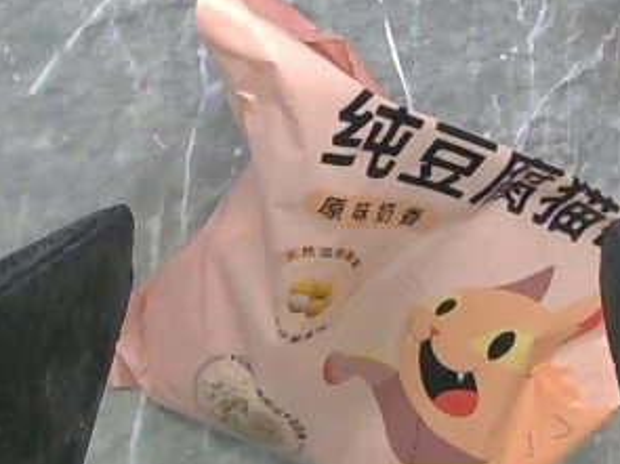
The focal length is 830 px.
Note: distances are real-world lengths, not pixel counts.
the spot at (267, 324)–the spot at (396, 309) distance: 4.7cm
the spot at (26, 324) z distance from camera: 11.4cm
measured distance the spot at (83, 26) to the spot at (26, 324): 33.8cm
the spot at (616, 290) or the spot at (267, 324) farther away: The spot at (267, 324)
which farther the spot at (396, 309) or the spot at (291, 240): The spot at (396, 309)
camera depth of the spot at (398, 196): 26.7cm
